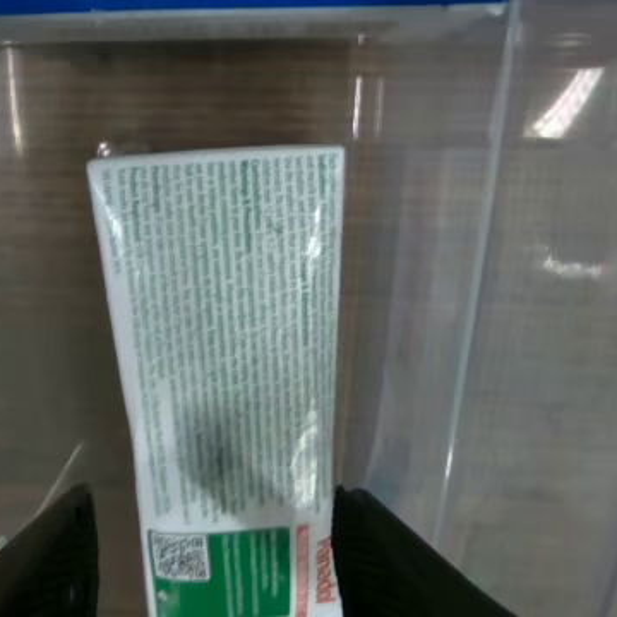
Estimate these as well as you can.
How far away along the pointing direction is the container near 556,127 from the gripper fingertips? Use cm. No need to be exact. The container near 556,127: 7 cm.
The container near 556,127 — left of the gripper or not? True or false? false
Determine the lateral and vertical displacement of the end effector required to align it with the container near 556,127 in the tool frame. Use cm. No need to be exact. Move 8 cm to the right and 5 cm up.
